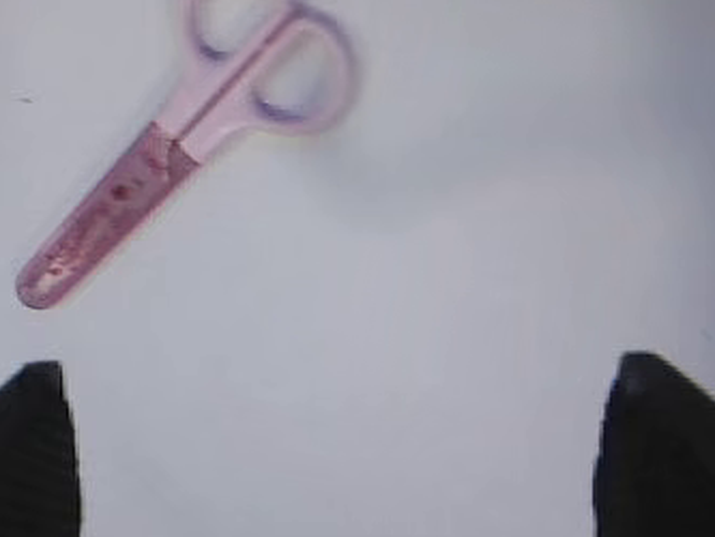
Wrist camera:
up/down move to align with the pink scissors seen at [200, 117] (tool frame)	down 36 mm
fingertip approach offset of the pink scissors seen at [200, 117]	174 mm
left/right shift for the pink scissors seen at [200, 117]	left 33 mm
